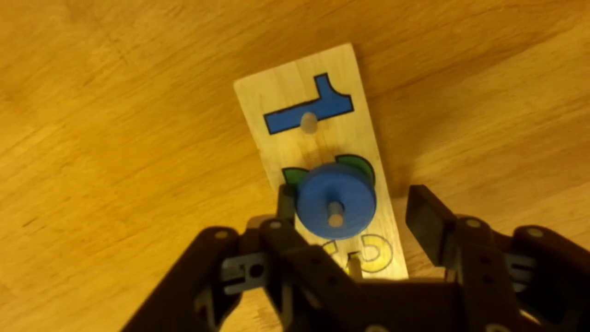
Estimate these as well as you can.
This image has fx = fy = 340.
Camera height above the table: 16 cm
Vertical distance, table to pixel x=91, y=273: 0 cm
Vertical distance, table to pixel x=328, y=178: 2 cm
